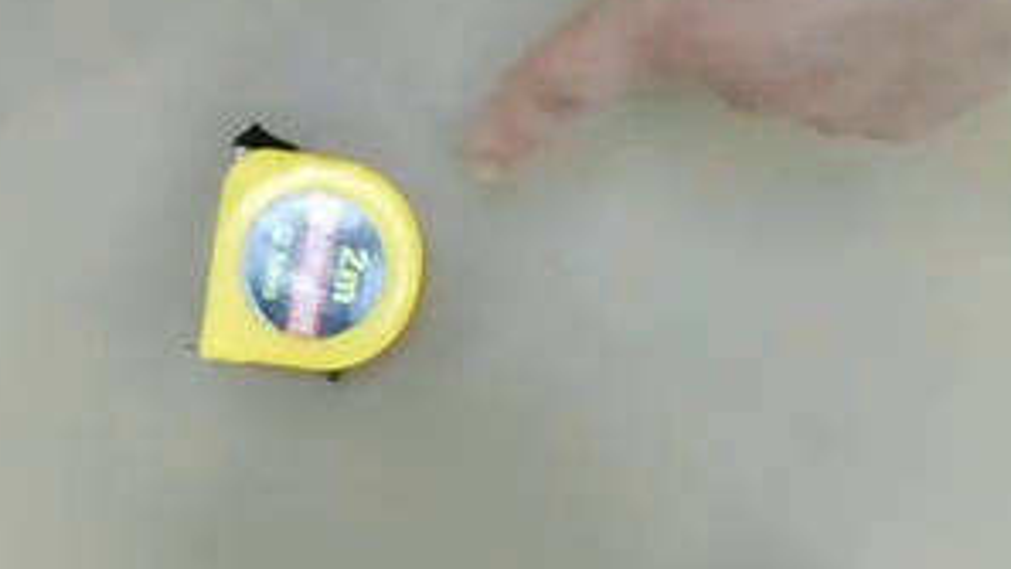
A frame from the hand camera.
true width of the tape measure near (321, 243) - 6 cm
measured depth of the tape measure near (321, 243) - 33 cm
